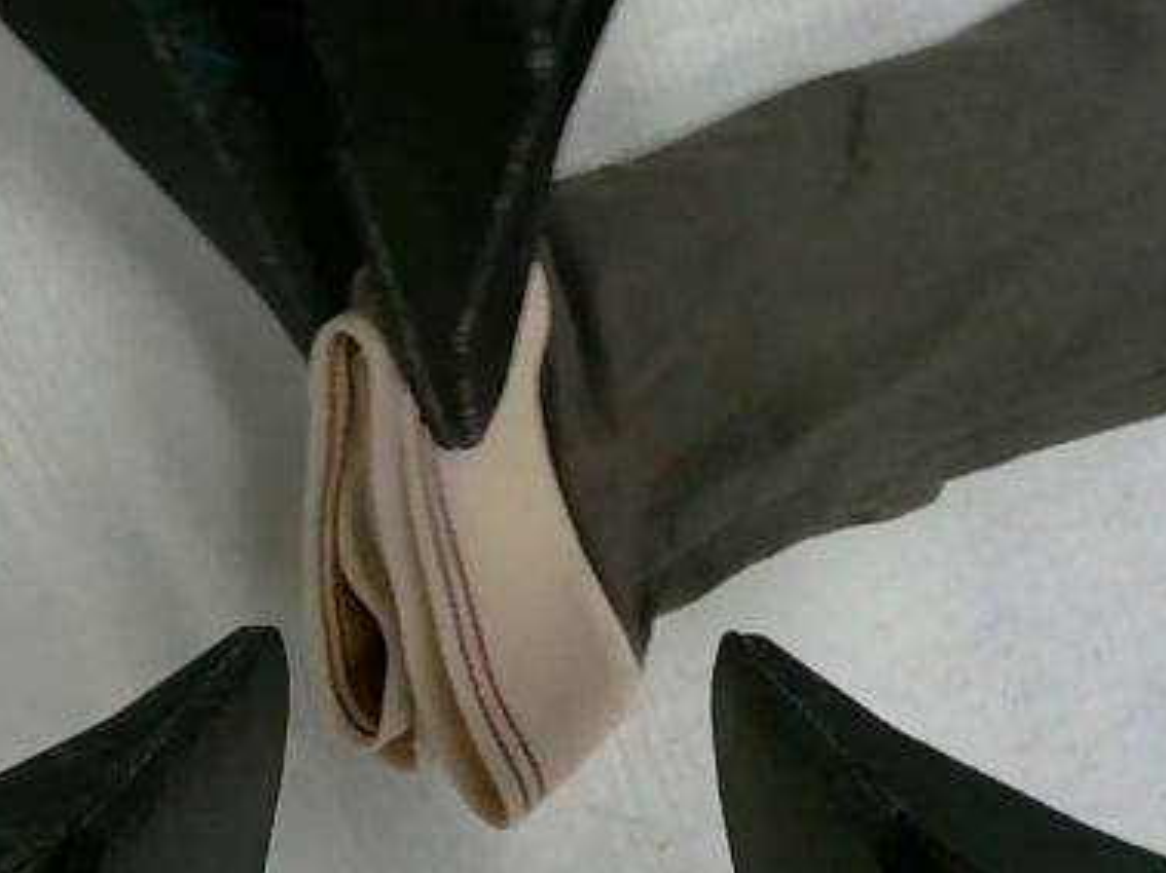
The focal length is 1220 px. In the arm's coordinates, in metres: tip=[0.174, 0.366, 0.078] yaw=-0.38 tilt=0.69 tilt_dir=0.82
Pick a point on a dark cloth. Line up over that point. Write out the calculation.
Dark cloth: pixel (970, 254)
Going straight down, the gripper lands at: (432, 582)
Gap right in the picture: about 0.118 m
Gap up in the picture: about 0.043 m
Picture right, in the arm's axes = (cos(yaw), sin(yaw)) = (cos(-0.38), sin(-0.38)) = (0.929, -0.371)
Picture up, in the arm's axes = (-sin(yaw), cos(yaw)) = (0.371, 0.929)
Move = gap right * picture right + gap up * picture up = 0.118 * (0.929, -0.371) + 0.043 * (0.371, 0.929) = (0.126, -0.004) m
Target = tip + move = (0.174, 0.366) + (0.126, -0.004) = (0.300, 0.362) m
Distance to move = sqrt(0.126^2 + (-0.004)^2) = 0.126 m
Lined up before moving (within 0.02 m)? 0.126 >= 0.02, so no
